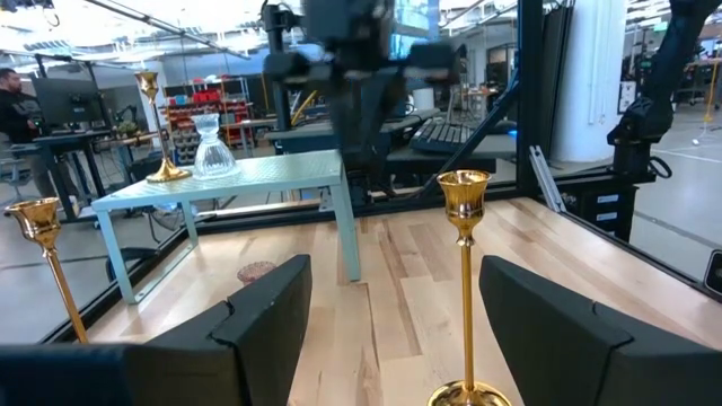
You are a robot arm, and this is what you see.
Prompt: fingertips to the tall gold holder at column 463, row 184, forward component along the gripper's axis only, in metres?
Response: 0.103 m

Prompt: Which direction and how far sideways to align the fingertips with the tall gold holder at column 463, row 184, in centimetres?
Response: right 4.6 cm

